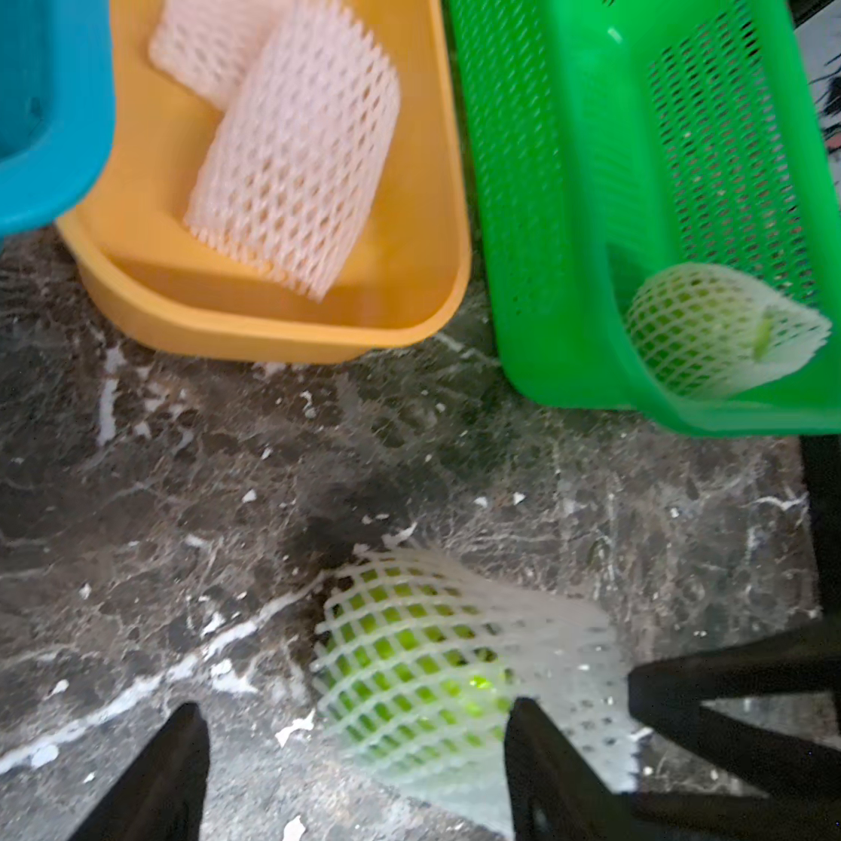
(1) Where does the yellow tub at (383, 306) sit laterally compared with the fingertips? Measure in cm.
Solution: right by 1.6
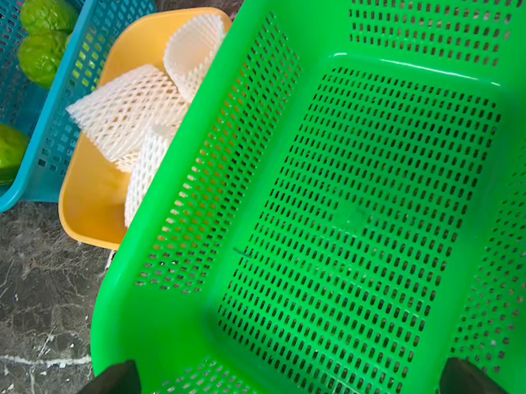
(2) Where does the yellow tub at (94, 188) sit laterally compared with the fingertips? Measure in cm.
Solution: left by 21.4
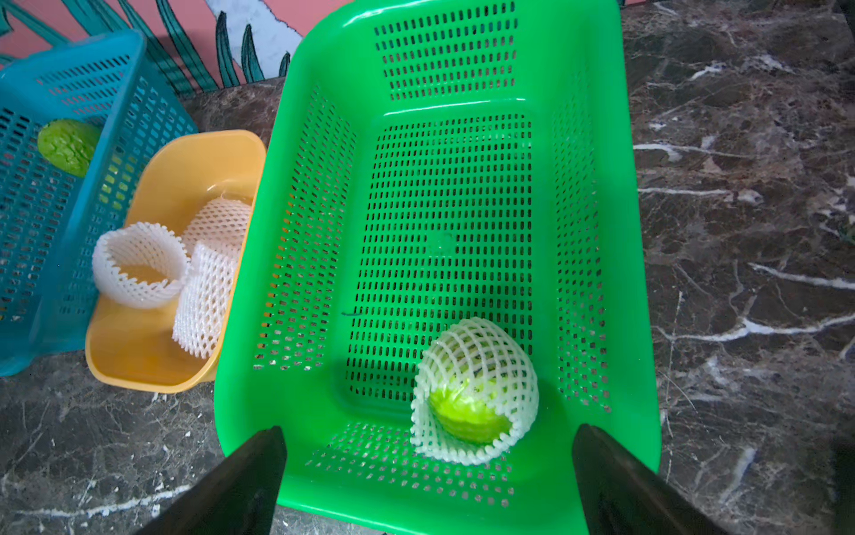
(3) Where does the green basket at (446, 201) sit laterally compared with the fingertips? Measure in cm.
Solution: right by 2.1
